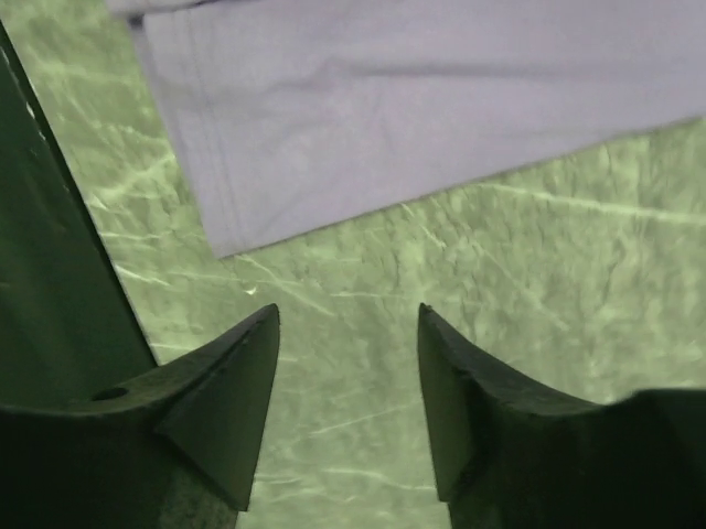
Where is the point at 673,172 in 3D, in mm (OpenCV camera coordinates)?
(187, -54, 258)

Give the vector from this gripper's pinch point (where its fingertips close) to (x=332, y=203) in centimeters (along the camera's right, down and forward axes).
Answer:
(-1.1, -5.3, 10.2)

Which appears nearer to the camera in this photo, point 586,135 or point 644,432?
point 644,432

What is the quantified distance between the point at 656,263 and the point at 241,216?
0.862 feet

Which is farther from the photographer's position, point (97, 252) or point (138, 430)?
point (97, 252)

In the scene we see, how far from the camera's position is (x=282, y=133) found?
0.24 metres

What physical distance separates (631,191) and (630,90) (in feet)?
0.19

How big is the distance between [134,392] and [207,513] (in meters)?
0.03

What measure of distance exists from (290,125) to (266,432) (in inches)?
8.09

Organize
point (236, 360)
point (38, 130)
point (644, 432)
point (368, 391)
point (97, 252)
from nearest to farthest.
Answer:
1. point (644, 432)
2. point (236, 360)
3. point (38, 130)
4. point (97, 252)
5. point (368, 391)

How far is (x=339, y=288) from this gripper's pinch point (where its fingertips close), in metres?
0.12

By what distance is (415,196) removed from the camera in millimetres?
253

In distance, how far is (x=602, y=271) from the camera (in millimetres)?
276

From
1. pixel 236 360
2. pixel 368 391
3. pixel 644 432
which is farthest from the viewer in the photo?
pixel 368 391

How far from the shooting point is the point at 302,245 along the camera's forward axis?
258mm

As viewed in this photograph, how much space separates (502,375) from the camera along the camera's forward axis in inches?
3.45

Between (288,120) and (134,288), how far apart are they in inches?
5.39

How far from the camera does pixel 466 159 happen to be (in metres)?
0.25

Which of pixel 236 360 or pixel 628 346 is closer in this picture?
pixel 236 360

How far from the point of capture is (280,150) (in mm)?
240

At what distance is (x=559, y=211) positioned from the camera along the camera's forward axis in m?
0.26

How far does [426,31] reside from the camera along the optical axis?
0.737 ft

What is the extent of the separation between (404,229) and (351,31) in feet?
0.36

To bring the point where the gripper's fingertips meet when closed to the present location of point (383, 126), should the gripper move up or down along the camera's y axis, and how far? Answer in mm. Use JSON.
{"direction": "up", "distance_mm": 94}

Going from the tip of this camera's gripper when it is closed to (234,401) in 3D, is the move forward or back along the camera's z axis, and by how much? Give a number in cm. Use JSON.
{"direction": "back", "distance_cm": 5.0}

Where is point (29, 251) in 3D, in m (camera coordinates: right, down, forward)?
(-0.191, -0.006, 0.246)

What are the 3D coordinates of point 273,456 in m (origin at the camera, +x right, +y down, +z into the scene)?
(-0.063, 0.139, 0.307)
